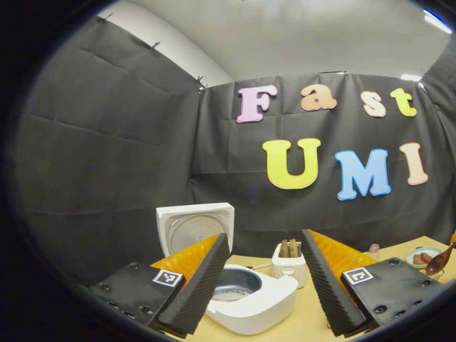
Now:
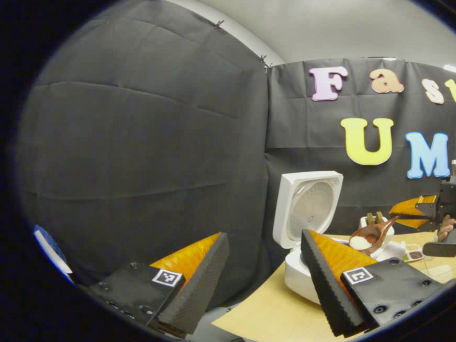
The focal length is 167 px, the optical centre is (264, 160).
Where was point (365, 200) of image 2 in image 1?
[292, 225]
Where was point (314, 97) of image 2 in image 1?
[238, 119]
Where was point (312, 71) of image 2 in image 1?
[241, 92]
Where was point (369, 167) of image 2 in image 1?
[294, 191]
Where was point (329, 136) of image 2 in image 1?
[249, 160]
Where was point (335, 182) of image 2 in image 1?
[223, 215]
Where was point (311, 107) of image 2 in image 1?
[235, 130]
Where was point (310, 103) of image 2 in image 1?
[234, 126]
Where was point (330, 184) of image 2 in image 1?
[217, 217]
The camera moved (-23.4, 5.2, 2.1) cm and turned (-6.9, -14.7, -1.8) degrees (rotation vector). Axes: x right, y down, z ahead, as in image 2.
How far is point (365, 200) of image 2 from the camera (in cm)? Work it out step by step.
Same point in image 1: (292, 225)
Lens distortion: too large to triangulate
Depth by eye: about 85.3 cm
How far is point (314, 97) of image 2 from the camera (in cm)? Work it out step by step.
Same point in image 1: (238, 119)
Lens distortion: too large to triangulate
Depth by eye: about 109.3 cm
